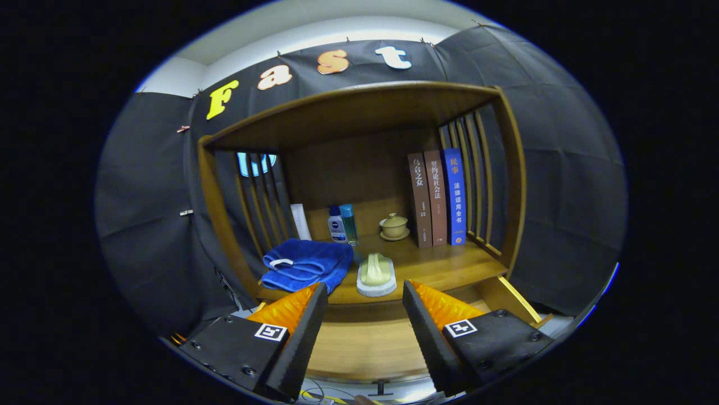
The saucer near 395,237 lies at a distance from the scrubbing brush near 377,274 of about 221 millimetres.
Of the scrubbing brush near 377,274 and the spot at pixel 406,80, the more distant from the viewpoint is the spot at pixel 406,80.
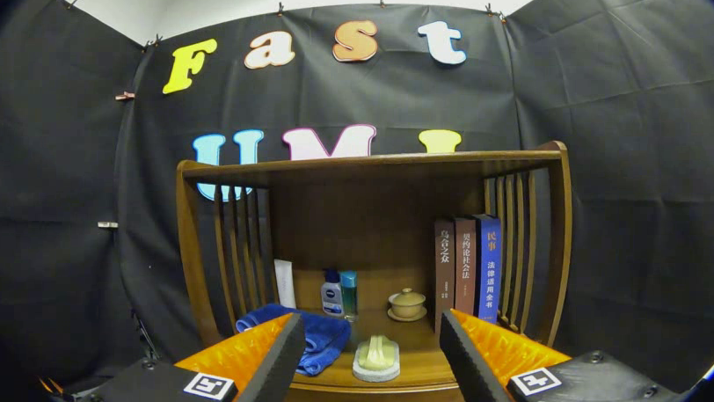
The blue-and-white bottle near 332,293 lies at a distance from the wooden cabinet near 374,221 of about 217 millimetres.
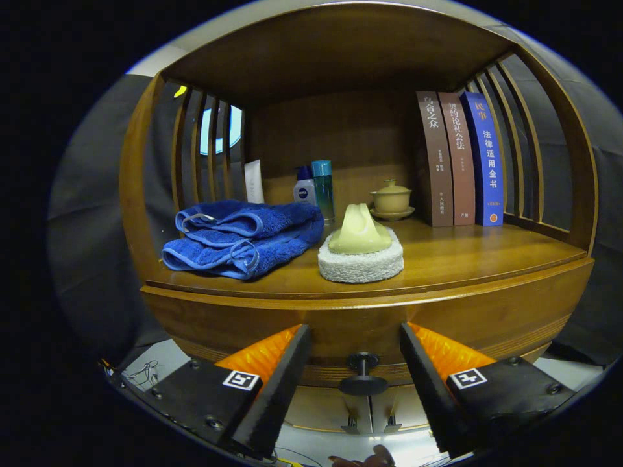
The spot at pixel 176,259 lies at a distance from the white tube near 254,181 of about 254 millimetres.
